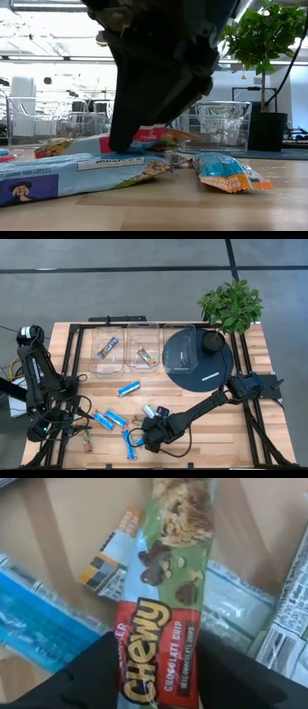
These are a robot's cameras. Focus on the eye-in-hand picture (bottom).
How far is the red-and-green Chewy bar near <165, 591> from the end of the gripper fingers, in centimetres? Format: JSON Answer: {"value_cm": 2}
